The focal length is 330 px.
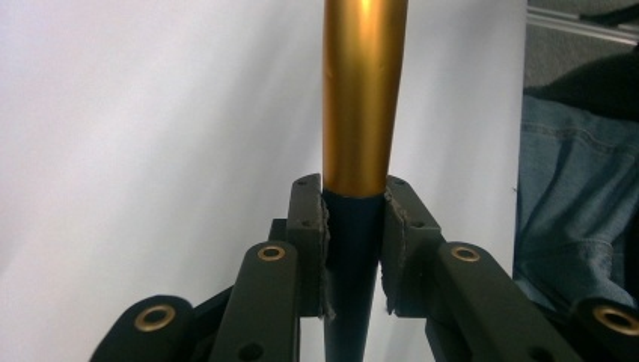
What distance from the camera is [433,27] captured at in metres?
0.278

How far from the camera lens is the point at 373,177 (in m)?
0.086

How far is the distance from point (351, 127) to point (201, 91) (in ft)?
0.677

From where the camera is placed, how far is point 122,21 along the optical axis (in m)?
0.284

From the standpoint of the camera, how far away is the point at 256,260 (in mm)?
69

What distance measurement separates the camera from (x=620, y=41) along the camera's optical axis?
118.0cm

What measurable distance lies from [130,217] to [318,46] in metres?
0.192

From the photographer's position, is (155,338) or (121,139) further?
(121,139)

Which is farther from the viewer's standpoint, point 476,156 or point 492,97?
point 492,97

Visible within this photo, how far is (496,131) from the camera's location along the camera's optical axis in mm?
232

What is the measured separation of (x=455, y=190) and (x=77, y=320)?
9.42 inches

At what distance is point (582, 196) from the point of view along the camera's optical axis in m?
0.284

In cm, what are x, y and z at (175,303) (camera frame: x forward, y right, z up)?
(6.0, -2.7, -2.3)

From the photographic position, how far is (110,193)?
21.6 cm

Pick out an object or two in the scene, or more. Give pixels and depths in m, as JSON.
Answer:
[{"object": "makeup brush", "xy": [362, 113], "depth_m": 0.078}]

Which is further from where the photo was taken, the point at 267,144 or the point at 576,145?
the point at 576,145

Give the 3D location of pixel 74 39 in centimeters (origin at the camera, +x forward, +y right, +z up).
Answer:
(27.5, -20.8, 12.0)

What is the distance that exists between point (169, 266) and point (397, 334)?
138 millimetres
